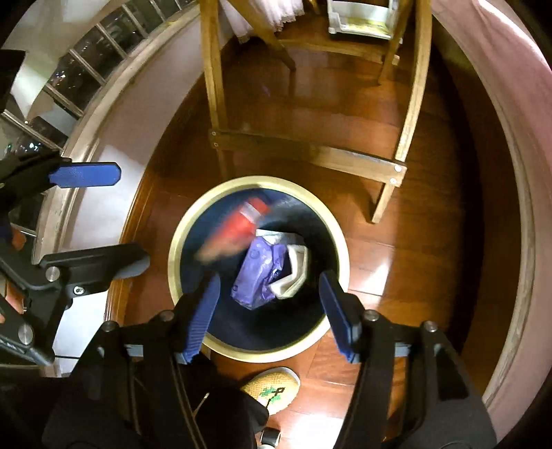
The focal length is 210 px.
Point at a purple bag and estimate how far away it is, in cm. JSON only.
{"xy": [263, 264], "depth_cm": 38.4}
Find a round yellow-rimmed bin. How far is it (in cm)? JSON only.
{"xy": [236, 190], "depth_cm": 29.2}
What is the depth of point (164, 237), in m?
0.568
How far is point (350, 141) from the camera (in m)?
0.556
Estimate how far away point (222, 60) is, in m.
0.735
